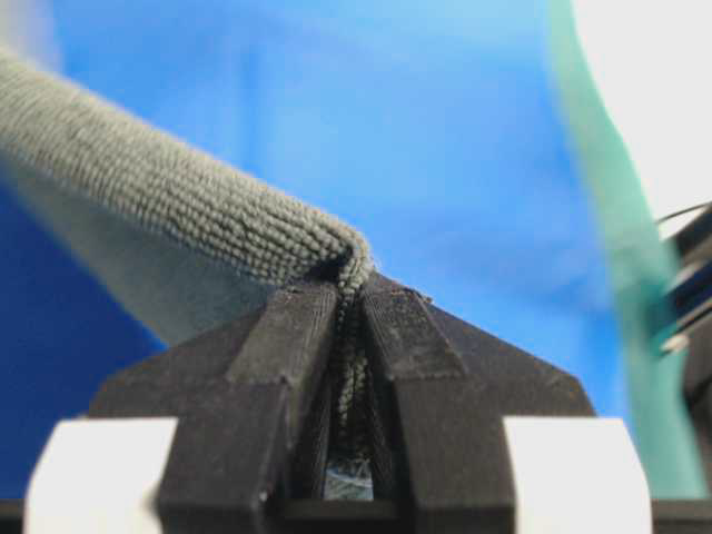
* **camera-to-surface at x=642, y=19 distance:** 61.2 cm
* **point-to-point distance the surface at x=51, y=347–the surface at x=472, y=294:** 24.2 cm
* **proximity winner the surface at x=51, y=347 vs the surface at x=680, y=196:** The surface at x=51, y=347
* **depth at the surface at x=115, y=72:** 44.7 cm
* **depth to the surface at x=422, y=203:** 46.0 cm
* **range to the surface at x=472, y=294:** 43.7 cm
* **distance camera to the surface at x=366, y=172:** 46.1 cm
